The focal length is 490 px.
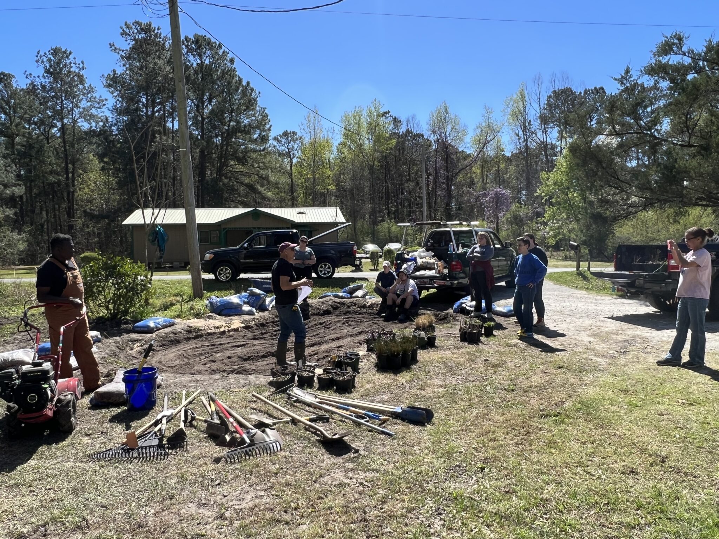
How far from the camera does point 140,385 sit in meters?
5.10

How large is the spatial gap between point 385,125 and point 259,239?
101ft

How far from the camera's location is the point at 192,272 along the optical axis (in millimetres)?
12969

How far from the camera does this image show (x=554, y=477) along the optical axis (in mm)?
3586

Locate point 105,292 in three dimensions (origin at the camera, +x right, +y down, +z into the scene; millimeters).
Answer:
(-4983, 451, 9625)

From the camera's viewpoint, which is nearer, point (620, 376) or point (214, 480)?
point (214, 480)

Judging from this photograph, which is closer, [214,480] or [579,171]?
[214,480]

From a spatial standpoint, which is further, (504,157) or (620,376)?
(504,157)

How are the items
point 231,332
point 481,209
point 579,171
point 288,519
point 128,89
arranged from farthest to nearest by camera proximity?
1. point 481,209
2. point 128,89
3. point 579,171
4. point 231,332
5. point 288,519

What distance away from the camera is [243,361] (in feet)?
24.1

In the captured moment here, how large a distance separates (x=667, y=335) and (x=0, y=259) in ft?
102

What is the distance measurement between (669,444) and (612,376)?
2063 mm

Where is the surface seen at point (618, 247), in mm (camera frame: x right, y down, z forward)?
(5516, -467, 10438)

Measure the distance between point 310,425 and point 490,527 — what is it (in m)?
1.93

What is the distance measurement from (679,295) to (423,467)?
15.0 ft

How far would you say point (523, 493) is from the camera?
3.36m

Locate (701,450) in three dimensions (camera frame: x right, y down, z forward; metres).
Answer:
(2.74, 1.45, 3.93)

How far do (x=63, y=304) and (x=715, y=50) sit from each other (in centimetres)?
1283

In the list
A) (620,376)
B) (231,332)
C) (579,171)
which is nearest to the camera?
(620,376)

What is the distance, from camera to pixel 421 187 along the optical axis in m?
48.7

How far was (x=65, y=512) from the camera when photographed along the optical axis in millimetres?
3281

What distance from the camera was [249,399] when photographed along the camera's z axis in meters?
5.40

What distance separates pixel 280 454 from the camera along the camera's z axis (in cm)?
403
